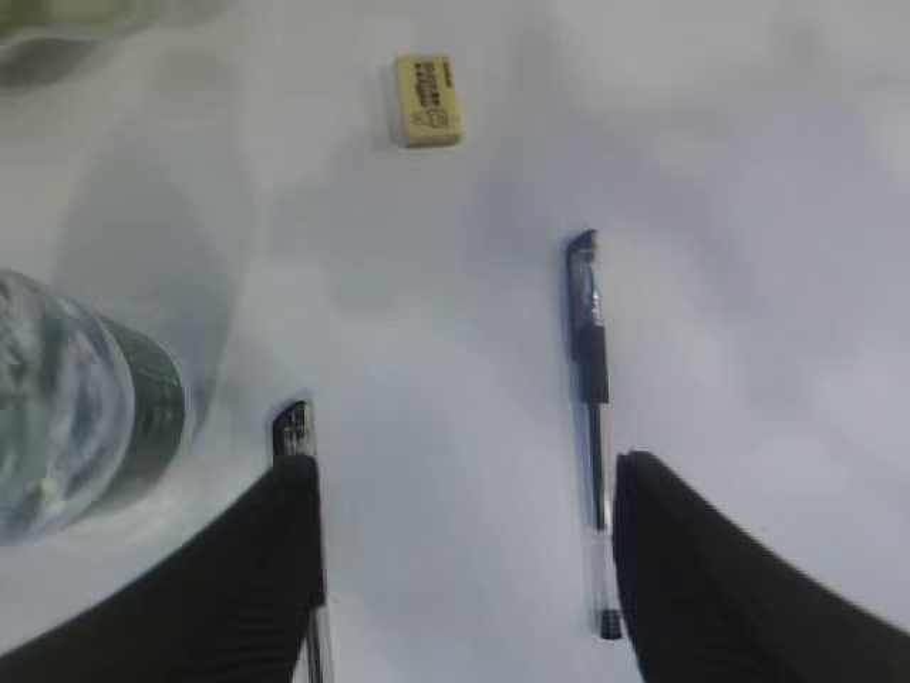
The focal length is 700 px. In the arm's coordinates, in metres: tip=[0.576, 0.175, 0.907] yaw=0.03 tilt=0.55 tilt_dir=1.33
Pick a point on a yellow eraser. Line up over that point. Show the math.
Yellow eraser: pixel (431, 110)
Where the gripper would land: (401, 464)
Offset right in the picture ≈ 0.008 m
Offset up in the picture ≈ 0.134 m
Picture right, in the arm's axes = (cos(yaw), sin(yaw)) = (cos(0.03), sin(0.03)) = (1.000, 0.030)
Picture up, in the arm's axes = (-sin(yaw), cos(yaw)) = (-0.030, 1.000)
Move = offset right × picture right + offset up × picture up = 0.008 × (1.000, 0.030) + 0.134 × (-0.030, 1.000) = (0.004, 0.134) m
Target = tip + move = (0.576, 0.175) + (0.004, 0.134) = (0.580, 0.309) m
Length of the move = √(0.004² + 0.134²) = 0.134 m
Lined up already (within 0.02 m)? 0.134 ≥ 0.02, so no
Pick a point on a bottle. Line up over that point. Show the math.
Bottle: pixel (93, 397)
Where the gripper would land: (401, 464)
Offset right in the picture ≈ -0.071 m
Offset up in the picture ≈ 0.018 m
Picture right, in the arm's axes = (cos(yaw), sin(yaw)) = (cos(0.03), sin(0.03)) = (1.000, 0.030)
Picture up, in the arm's axes = (-sin(yaw), cos(yaw)) = (-0.030, 1.000)
Move = offset right × picture right + offset up × picture up = -0.071 × (1.000, 0.030) + 0.018 × (-0.030, 1.000) = (-0.072, 0.016) m
Target = tip + move = (0.576, 0.175) + (-0.072, 0.016) = (0.504, 0.191) m
Length of the move = √((-0.072)² + 0.016²) = 0.074 m
Lined up already (within 0.02 m)? 0.074 ≥ 0.02, so no
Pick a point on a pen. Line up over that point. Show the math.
Pen: pixel (586, 313)
Where the gripper would land: (401, 464)
Offset right in the picture ≈ 0.071 m
Offset up in the picture ≈ 0.058 m
Picture right, in the arm's axes = (cos(yaw), sin(yaw)) = (cos(0.03), sin(0.03)) = (1.000, 0.030)
Picture up, in the arm's axes = (-sin(yaw), cos(yaw)) = (-0.030, 1.000)
Move = offset right × picture right + offset up × picture up = 0.071 × (1.000, 0.030) + 0.058 × (-0.030, 1.000) = (0.069, 0.060) m
Target = tip + move = (0.576, 0.175) + (0.069, 0.060) = (0.645, 0.235) m
Length of the move = √(0.069² + 0.060²) = 0.091 m
Lined up already (within 0.02 m)? 0.091 ≥ 0.02, so no
